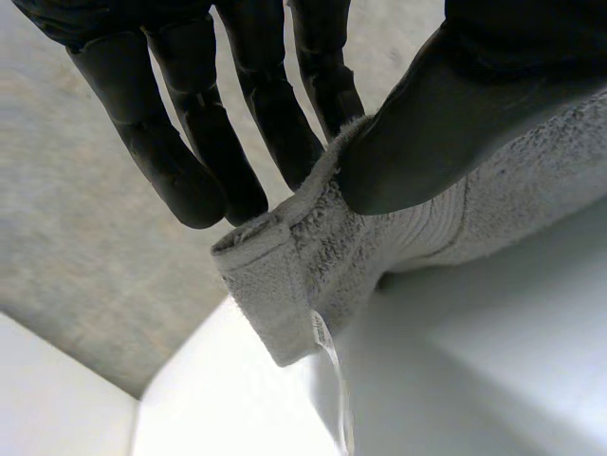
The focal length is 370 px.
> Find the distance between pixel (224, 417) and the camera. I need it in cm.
Approx. 39.2 cm
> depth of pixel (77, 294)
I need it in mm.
Approx. 592 mm
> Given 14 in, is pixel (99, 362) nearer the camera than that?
Nope
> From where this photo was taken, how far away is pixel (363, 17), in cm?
Approx. 69.1 cm
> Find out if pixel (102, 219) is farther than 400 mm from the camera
Yep
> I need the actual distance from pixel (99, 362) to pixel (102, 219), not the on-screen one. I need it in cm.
Approx. 23.9 cm
